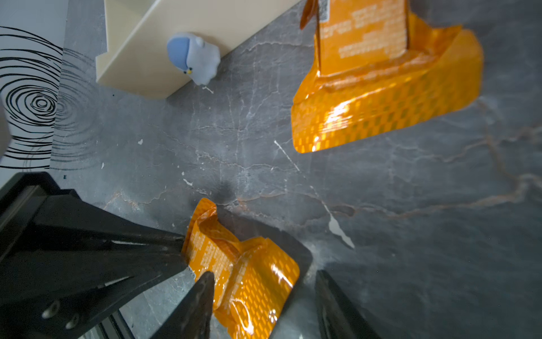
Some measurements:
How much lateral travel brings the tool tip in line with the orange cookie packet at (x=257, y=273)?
0.5 centimetres to the left.
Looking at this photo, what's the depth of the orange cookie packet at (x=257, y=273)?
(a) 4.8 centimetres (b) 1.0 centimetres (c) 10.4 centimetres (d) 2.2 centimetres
(c)
